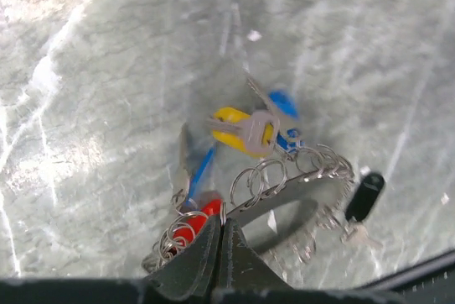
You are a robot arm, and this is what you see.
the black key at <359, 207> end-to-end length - 46 mm
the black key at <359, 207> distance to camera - 282 mm
